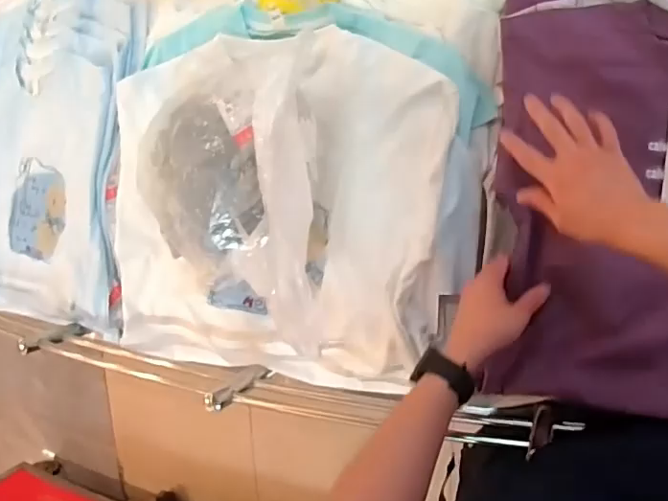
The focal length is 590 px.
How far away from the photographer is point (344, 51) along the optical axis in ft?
2.174

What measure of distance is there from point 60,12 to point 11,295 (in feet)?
1.657

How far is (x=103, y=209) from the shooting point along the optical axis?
33.04 inches

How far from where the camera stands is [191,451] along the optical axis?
1869 millimetres

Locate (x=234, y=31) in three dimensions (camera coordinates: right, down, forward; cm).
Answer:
(-14.2, -27.8, 72.3)

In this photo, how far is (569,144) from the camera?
50.9cm

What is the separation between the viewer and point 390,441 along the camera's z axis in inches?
18.73

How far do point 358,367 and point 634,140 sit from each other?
1.352 ft

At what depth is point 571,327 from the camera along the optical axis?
61.7 centimetres

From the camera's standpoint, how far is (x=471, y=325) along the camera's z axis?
0.560m

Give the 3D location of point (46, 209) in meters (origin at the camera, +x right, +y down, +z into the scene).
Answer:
(-0.510, -0.069, 0.938)

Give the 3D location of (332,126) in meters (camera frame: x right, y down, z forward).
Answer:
(-0.005, -0.144, 0.680)

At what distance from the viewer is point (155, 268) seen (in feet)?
2.648

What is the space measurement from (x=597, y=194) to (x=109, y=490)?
2.185 metres

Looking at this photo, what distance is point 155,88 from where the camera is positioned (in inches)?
30.13
